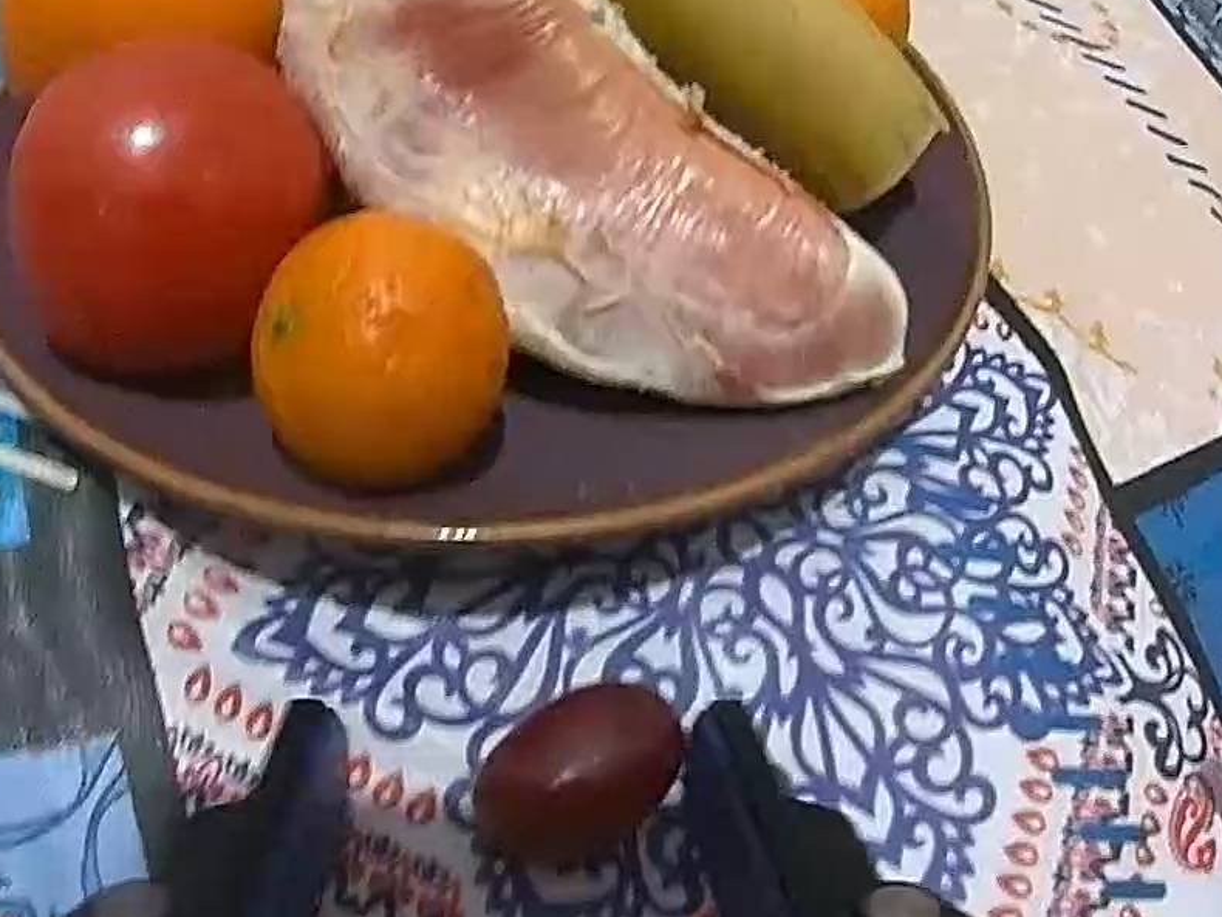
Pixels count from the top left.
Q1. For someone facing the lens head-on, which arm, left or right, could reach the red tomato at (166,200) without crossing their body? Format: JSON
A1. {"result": "right"}

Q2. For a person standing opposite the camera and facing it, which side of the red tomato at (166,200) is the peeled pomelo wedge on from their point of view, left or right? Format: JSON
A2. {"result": "left"}

